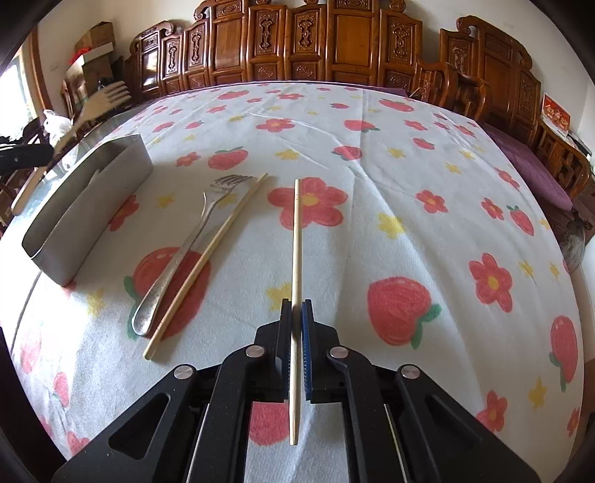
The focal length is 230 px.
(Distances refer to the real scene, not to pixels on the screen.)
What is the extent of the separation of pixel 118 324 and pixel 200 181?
164mm

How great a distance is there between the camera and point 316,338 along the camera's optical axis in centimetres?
8.8

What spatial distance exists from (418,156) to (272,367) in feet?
0.939

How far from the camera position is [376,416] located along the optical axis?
4.8 centimetres

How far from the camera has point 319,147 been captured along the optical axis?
25.3 centimetres

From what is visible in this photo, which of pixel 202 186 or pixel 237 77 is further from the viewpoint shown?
pixel 237 77

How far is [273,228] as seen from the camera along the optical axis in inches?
6.97

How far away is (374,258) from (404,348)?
2.63 inches

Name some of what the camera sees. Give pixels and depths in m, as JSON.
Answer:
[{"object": "metal fork", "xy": [193, 237], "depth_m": 0.172}, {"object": "pale wooden chopstick", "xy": [296, 241], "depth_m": 0.151}, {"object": "flowered tablecloth", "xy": [372, 223], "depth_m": 0.177}]

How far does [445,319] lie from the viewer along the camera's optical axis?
0.125m

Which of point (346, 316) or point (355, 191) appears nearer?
point (346, 316)

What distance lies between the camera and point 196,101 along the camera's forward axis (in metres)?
0.458

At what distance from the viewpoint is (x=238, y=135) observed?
0.285m

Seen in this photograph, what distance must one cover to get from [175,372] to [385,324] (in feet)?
0.381

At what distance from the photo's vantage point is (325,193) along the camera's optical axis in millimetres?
201

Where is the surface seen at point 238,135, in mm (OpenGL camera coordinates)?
(-82, 162, -286)

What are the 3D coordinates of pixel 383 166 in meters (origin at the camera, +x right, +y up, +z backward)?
(0.096, 0.094, -0.228)
